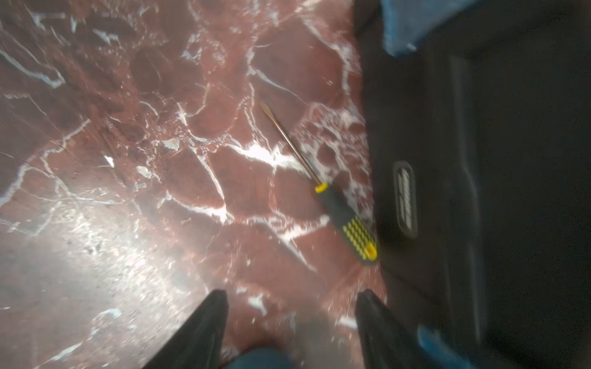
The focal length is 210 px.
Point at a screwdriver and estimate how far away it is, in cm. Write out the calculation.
Position in the image: (360, 240)
Opposite edges: (264, 102), (374, 262)
Apparent size = sqrt((374 - 264)**2 + (262 - 102)**2) = 194 px
True size ~ 18.5 cm
Depth = focal length * true size / apparent size = 210 * 18.5 / 194 = 20.0 cm
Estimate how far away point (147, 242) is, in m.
0.182
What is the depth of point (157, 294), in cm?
18.5
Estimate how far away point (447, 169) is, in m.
0.133
